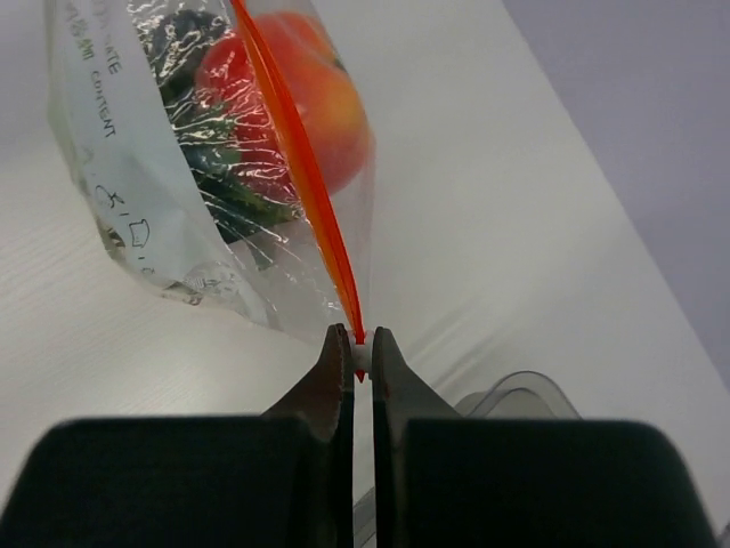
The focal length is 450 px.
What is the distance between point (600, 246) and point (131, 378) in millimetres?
481

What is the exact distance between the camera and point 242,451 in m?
0.032

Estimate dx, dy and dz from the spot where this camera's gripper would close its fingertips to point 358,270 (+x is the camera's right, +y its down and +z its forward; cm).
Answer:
(-0.8, -2.7, 24.7)

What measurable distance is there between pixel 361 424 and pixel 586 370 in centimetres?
46.7

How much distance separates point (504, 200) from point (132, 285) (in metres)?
0.358

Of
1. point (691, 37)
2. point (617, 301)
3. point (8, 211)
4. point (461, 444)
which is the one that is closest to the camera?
point (461, 444)

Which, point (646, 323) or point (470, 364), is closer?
point (470, 364)

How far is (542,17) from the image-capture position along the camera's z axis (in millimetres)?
495

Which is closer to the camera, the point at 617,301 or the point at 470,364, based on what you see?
the point at 470,364

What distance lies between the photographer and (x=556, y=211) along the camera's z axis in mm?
483

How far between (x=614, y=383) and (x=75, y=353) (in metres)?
0.512

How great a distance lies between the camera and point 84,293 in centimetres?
33.9

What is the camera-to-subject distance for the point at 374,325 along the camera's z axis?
40.7cm

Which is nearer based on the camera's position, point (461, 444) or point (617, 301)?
point (461, 444)

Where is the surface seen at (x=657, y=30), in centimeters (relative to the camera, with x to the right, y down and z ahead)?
(26.7, -23.1, 41.0)

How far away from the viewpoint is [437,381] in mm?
419

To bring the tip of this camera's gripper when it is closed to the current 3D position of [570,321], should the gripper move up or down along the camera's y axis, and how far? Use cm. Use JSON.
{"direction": "down", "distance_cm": 2.6}

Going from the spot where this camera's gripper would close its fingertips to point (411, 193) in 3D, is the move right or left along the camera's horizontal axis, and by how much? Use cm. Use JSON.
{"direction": "right", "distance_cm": 4.2}

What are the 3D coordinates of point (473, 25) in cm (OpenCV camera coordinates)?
(11.2, -27.3, 47.7)

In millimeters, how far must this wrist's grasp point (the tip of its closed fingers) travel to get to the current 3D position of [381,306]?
262

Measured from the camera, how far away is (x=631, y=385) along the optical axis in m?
0.488

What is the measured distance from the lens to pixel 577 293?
48.0 cm

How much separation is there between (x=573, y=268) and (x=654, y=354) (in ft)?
0.468

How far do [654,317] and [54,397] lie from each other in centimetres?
59.0

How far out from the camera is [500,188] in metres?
0.465

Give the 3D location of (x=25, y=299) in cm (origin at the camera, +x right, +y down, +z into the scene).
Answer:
(-25.4, 1.5, 32.7)

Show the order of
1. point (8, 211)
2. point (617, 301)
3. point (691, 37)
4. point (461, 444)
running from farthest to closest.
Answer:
point (617, 301) > point (691, 37) > point (8, 211) > point (461, 444)
